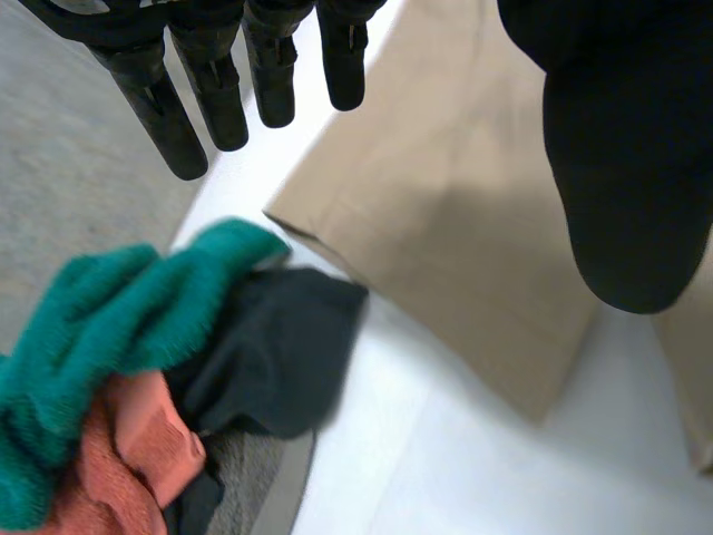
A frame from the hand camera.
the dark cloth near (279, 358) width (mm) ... 86
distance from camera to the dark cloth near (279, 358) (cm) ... 24.1
